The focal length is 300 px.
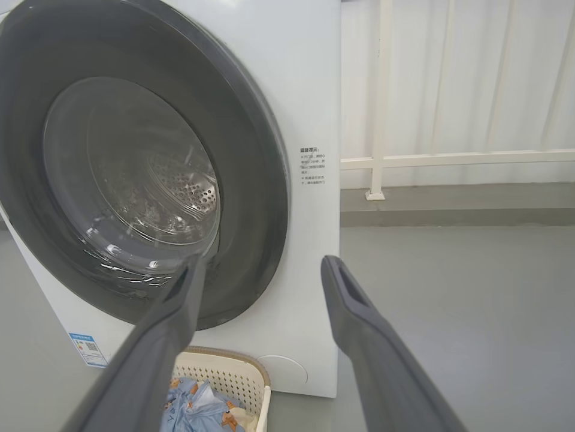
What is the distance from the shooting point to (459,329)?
730mm

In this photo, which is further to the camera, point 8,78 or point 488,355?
point 488,355

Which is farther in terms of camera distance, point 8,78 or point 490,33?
point 490,33

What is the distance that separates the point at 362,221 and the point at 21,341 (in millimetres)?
1179

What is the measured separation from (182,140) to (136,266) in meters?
0.23

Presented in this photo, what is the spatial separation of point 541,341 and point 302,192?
27.08 inches

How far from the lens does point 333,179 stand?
14.44 inches

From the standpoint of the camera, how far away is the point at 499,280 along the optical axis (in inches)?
34.60

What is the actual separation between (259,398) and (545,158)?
1.27 m

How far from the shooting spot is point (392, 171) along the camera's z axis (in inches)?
52.15

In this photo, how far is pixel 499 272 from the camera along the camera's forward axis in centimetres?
91.2

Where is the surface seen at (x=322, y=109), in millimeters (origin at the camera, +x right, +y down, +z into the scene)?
(37, -117, 332)

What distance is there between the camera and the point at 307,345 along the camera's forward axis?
0.50 meters

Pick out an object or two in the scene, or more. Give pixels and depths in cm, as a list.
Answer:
- white railing (470, 157): 116.3 cm

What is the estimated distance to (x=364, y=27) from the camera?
103.6 cm

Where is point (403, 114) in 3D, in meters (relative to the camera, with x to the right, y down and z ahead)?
(0.440, -0.386, 1.187)

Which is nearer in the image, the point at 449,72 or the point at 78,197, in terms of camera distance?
the point at 78,197

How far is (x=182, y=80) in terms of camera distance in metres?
0.30
